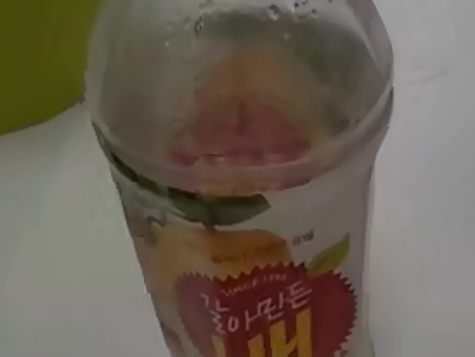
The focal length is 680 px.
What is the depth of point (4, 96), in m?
0.339
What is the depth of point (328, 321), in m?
0.180
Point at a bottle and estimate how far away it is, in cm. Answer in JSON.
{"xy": [241, 103], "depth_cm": 12.8}
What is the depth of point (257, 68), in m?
0.127
